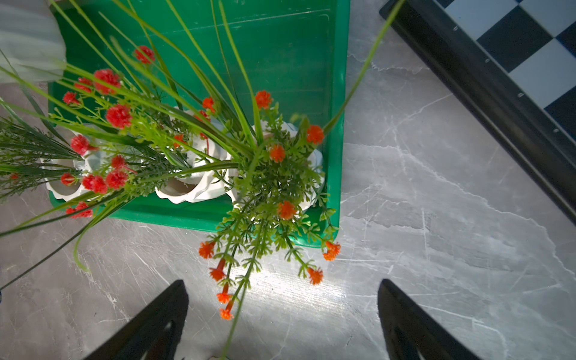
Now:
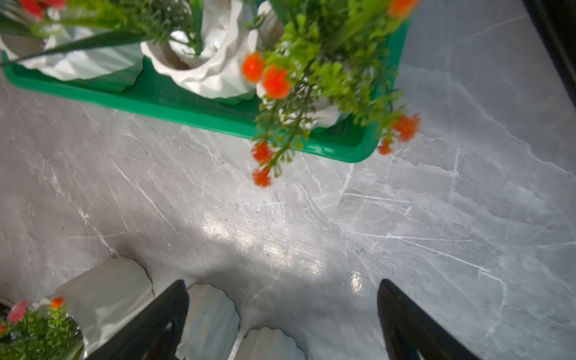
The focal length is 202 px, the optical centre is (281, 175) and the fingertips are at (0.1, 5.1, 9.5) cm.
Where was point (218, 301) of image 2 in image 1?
out of view
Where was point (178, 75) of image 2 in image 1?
[175, 198]
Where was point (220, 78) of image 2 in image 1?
[207, 192]
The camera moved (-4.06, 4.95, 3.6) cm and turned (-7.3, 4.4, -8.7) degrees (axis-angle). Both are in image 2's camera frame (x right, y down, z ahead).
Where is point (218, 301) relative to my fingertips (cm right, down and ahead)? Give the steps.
Same point in image 1: out of view, so can't triangulate
Estimated depth ≈ 24.7 cm
Right of the camera ≈ -7.8 cm
Down from the camera ≈ 14.4 cm
Offset = (right, down, depth) − fingertips = (-7.8, 14.4, 24.7) − (0.1, 5.1, 9.5) = (-7.9, 9.3, 15.2) cm
Would closing now pinch that exact spot? no
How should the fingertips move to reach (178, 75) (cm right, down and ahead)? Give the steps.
Same point in image 1: (175, 198)
Lens distortion: small, but non-square pixels can throw off triangulation
Estimated depth ≈ 14.8 cm
Right of the camera ≈ -7.6 cm
Down from the camera ≈ -6.9 cm
Offset = (right, down, depth) − fingertips = (-7.6, -6.9, 14.8) − (0.1, 5.1, 9.5) = (-7.7, -12.0, 5.3) cm
Would closing now pinch that exact spot? no
